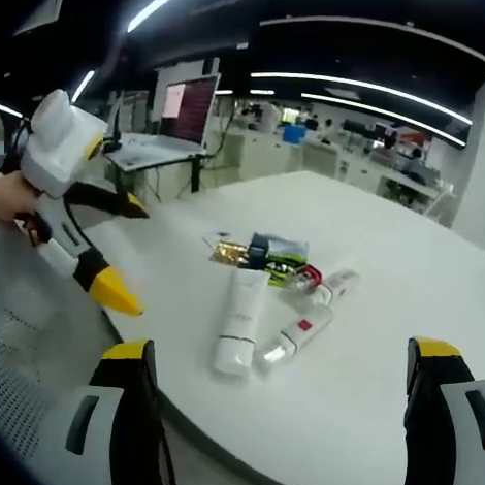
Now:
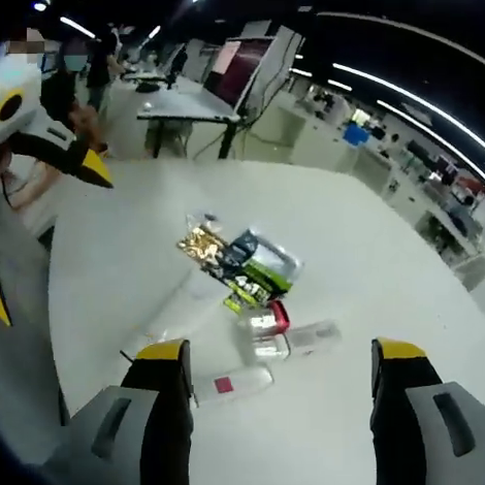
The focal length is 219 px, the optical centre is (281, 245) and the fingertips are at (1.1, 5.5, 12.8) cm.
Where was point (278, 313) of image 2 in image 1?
[312, 272]
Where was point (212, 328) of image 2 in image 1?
[270, 301]
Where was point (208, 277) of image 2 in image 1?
[248, 270]
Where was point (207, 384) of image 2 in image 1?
[294, 328]
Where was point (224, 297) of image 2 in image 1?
[268, 278]
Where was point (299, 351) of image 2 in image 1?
[337, 291]
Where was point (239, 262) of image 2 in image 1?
[262, 255]
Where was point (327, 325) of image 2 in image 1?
[346, 271]
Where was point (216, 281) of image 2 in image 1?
[255, 271]
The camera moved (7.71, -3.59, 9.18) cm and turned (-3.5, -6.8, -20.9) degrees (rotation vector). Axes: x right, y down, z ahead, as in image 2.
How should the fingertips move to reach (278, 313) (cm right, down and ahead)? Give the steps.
Match in image 1: (312, 272)
Lens distortion: small
Without the rotation = (312, 272) rotated by (3.5, 6.8, 20.9) degrees = (329, 273)
Shift in x = 329 - 278 = 51 px
Pixels from centre = 329 - 281 = 48 px
Depth = (focal length * move right - pixels from centre * move ahead) / shift = (219 * 7.71 - 48 * 9.18) / 51 = (1688.49 - 440.64) / 51 = 1247.85 / 51 = 24.5 cm
Right of the camera ≈ -0.4 cm
Down from the camera ≈ 7.9 cm
From the fingertips = (right, down, depth) - fingertips = (-0.4, 7.9, 24.5) - (1.1, 5.5, 12.8) = (-1.5, 2.4, 11.7) cm
Would closing now pinch that exact spot? no
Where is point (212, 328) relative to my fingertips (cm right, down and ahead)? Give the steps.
Match in image 1: (270, 301)
Lens distortion: too large to triangulate
Estimated depth ≈ 23.4 cm
Right of the camera ≈ -8.1 cm
Down from the camera ≈ 9.7 cm
From the fingertips = (right, down, depth) - fingertips = (-8.1, 9.7, 23.4) - (1.1, 5.5, 12.8) = (-9.2, 4.2, 10.6) cm
Would closing now pinch that exact spot? no
